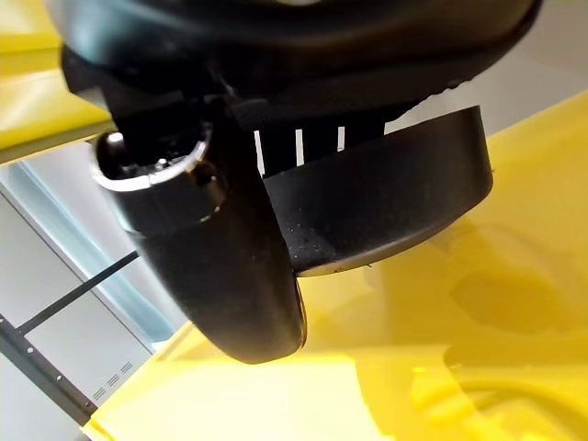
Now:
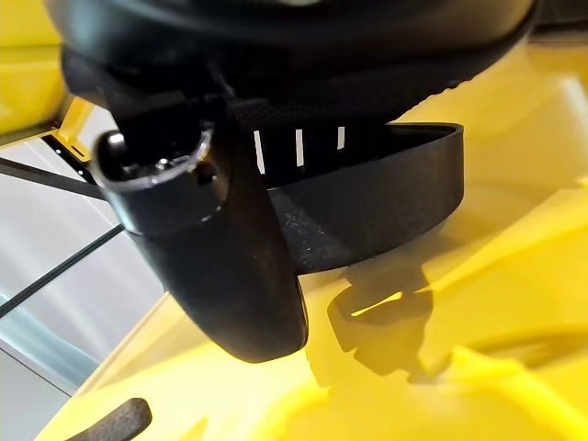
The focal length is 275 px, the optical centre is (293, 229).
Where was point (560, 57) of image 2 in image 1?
out of view
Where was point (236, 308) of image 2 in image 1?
on the gripper
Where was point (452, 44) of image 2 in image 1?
on the gripper
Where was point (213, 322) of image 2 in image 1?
on the gripper
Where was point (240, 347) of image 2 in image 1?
on the gripper
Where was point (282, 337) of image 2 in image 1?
on the gripper
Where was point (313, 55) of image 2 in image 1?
on the gripper
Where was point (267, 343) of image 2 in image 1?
on the gripper
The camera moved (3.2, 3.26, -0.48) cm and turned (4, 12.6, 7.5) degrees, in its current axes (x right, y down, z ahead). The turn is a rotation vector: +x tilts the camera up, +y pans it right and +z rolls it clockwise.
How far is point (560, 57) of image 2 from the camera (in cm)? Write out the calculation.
In image 1: out of view, so can't triangulate
Depth ≈ 15.2 cm
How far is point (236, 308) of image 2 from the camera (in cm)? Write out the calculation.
In image 1: it moves with the camera, so can't triangulate
Depth ≈ 6.6 cm
